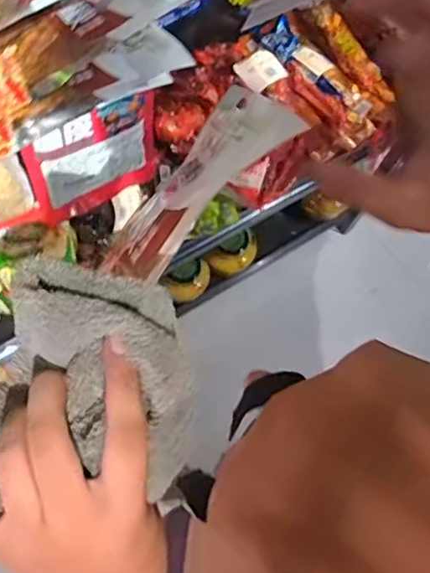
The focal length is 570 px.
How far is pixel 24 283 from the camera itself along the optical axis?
0.918ft

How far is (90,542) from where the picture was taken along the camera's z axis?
0.27 metres

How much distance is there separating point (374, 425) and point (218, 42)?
1.03m

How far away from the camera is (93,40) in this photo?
433 mm

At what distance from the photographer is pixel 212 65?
44.87 inches

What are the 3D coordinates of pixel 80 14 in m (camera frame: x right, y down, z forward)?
(-0.111, -0.227, 0.434)

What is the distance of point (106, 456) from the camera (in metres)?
0.27

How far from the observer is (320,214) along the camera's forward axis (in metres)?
1.52

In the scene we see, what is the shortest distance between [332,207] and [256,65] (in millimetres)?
551

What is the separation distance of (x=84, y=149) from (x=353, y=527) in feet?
1.74

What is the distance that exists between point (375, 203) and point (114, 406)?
16.7 cm

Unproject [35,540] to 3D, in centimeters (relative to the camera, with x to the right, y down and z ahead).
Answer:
(-8.5, 11.5, 27.6)

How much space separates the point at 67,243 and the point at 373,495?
692mm

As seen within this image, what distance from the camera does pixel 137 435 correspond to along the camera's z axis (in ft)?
0.90

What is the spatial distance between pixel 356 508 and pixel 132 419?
0.14 metres

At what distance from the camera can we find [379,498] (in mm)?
335

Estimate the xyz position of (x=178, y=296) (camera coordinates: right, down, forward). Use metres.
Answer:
(-0.096, 0.014, 1.427)

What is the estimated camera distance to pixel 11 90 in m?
0.42
